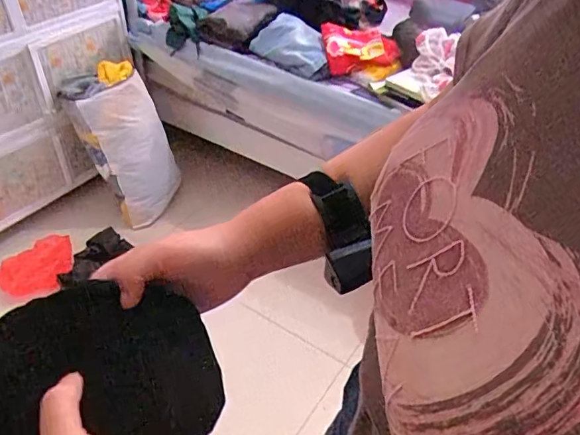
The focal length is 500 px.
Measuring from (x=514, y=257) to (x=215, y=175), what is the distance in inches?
62.95

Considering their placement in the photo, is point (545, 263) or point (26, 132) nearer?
point (545, 263)

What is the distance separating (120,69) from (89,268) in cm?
60.8

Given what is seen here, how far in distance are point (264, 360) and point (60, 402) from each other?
105.4 centimetres

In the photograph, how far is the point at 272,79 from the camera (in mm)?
1431

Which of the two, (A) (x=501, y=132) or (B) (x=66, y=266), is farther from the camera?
(B) (x=66, y=266)

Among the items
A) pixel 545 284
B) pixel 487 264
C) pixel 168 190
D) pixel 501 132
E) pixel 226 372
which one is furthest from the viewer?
pixel 168 190

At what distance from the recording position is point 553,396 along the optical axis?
163mm

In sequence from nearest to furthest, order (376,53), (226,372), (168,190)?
(226,372), (376,53), (168,190)

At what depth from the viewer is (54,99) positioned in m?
1.555

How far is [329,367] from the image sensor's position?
1.376 meters

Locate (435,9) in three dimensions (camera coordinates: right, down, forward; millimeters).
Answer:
(441, -632, 1520)

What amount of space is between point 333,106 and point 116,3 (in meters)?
0.749

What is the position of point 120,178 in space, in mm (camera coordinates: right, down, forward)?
(-552, -128, 1629)

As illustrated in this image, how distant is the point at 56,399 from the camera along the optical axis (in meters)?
0.318

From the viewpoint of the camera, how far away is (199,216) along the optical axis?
1836mm

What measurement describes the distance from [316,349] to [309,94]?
2.308 ft

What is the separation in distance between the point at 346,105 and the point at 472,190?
116.4 centimetres

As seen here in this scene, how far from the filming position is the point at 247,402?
4.265 feet

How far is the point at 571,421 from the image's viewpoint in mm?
156

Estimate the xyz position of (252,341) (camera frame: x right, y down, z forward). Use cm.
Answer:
(-9.8, 32.9, 132.6)

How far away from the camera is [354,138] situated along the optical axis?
1.383 meters

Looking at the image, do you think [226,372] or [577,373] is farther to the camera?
[226,372]
